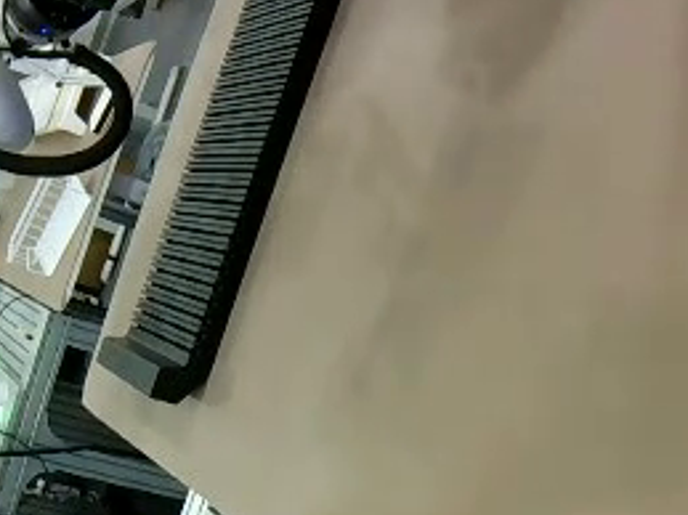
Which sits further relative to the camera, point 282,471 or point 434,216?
point 282,471

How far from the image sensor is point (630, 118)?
20.77 inches

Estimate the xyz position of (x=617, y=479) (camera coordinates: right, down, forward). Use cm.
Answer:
(13.7, 10.7, 45.1)

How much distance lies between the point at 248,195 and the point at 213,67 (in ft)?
0.987

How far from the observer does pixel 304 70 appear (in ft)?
2.885

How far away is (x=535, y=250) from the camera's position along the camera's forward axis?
558 mm

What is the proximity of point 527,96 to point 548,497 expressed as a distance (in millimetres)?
264

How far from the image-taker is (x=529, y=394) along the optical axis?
52.3 centimetres

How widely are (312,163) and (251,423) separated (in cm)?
23.0

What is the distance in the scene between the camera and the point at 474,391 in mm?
562

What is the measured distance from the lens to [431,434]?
0.582 meters

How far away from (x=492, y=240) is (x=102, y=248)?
65.00 inches

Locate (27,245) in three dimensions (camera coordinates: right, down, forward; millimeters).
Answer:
(-740, -39, 2167)

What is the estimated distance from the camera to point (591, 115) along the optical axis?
0.555 metres

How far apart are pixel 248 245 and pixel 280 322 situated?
0.368 ft

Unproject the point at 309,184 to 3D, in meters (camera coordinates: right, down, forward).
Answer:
(-0.029, -0.063, 0.818)

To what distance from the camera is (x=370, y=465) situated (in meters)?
0.620

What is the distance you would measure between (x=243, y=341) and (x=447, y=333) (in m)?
0.269

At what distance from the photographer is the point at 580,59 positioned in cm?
57.8
